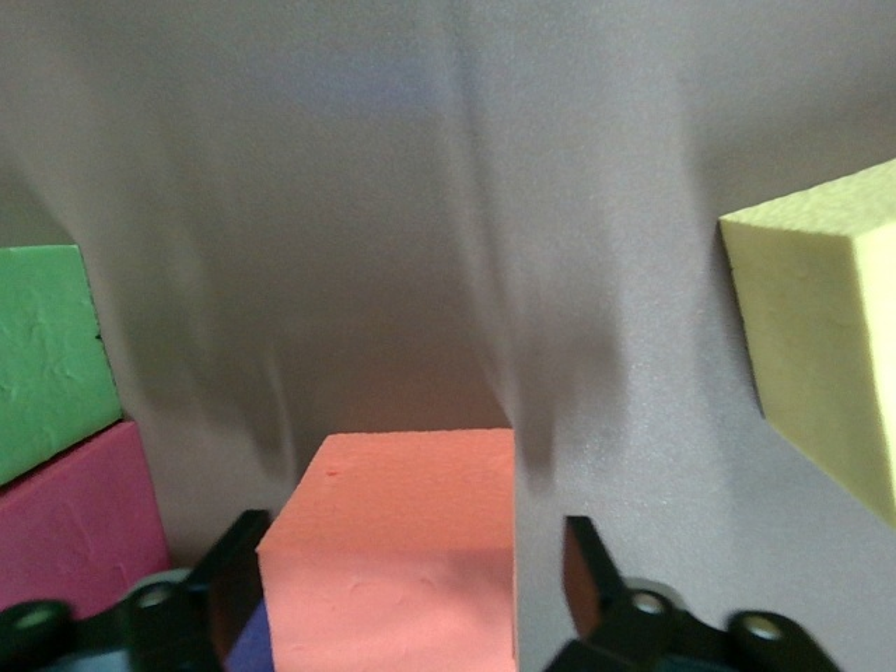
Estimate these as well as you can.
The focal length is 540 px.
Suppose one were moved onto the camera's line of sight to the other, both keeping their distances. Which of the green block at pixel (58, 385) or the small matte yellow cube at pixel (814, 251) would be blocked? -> The green block
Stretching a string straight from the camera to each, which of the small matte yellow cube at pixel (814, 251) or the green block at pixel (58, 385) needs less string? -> The small matte yellow cube
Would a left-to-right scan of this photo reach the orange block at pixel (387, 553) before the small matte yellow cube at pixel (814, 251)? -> Yes
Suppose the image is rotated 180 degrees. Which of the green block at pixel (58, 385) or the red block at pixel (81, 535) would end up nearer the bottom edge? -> The green block
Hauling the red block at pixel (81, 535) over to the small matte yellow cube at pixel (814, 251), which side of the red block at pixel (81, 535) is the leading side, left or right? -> Right
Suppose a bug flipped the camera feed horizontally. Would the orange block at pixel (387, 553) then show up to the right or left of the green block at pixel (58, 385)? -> Left
